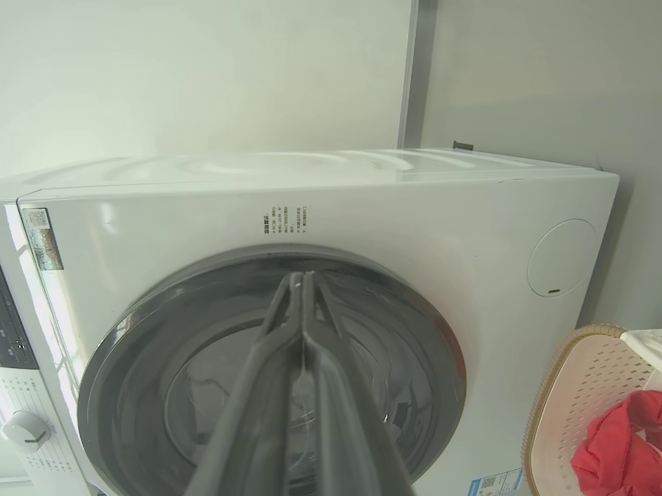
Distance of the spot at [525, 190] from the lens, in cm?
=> 40.3 centimeters
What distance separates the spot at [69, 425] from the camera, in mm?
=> 432 millimeters
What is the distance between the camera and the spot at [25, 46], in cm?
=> 68.9 centimeters
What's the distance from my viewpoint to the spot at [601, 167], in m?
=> 0.456 meters
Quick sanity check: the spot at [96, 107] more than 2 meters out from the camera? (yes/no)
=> no
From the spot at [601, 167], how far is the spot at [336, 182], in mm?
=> 360 millimeters
